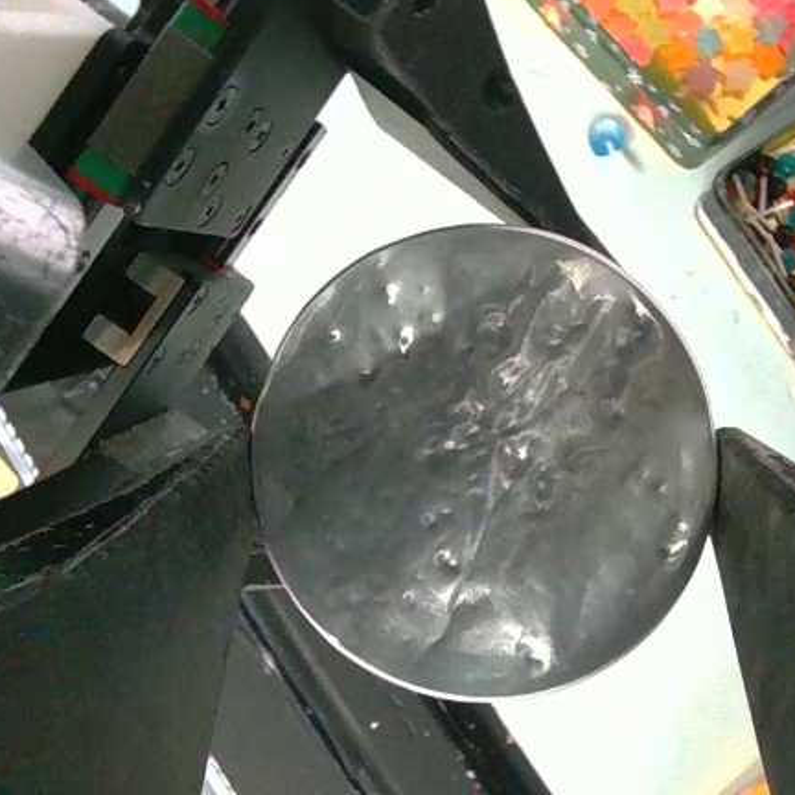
gap fingertips the round silver lid: 0.8 inches
